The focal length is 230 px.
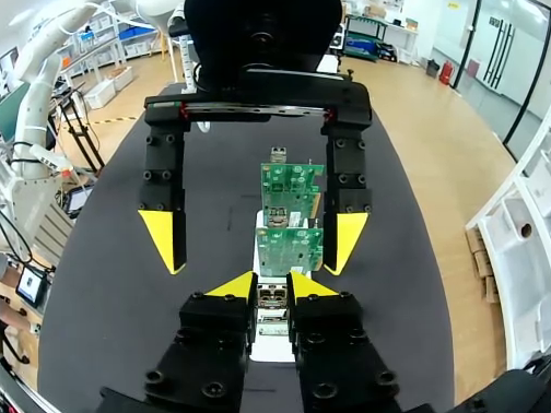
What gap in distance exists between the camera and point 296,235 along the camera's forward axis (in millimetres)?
200

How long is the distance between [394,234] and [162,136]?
0.36 m

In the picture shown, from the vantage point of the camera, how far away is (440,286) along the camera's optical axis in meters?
0.29

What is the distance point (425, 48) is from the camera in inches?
119.25

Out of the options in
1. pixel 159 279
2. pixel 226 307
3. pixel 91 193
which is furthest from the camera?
pixel 91 193

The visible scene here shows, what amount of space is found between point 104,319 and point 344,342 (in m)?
0.36

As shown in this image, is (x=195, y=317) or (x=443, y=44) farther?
(x=443, y=44)

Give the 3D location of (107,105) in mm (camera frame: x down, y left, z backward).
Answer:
(-1228, 2139, -2144)

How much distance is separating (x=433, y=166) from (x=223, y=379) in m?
1.99

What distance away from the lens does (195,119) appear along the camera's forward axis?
0.449 feet

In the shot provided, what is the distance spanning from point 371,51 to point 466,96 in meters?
1.89

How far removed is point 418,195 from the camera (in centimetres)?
136.0

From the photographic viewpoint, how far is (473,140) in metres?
1.82

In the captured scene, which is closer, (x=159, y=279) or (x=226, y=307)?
(x=226, y=307)

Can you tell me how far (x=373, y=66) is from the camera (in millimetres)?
2825

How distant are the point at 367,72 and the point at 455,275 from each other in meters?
2.79

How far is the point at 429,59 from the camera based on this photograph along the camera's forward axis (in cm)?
315.0

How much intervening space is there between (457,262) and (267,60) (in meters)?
1.52

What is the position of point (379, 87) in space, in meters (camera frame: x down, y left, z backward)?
(-1.416, -1.260, -2.318)

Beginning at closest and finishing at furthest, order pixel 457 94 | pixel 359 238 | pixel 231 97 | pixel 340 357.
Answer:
pixel 340 357, pixel 231 97, pixel 359 238, pixel 457 94

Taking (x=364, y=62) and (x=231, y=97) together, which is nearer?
(x=231, y=97)

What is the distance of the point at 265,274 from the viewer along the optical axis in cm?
27.4

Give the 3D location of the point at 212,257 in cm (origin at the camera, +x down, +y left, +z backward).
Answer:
(7.5, 9.2, -32.5)
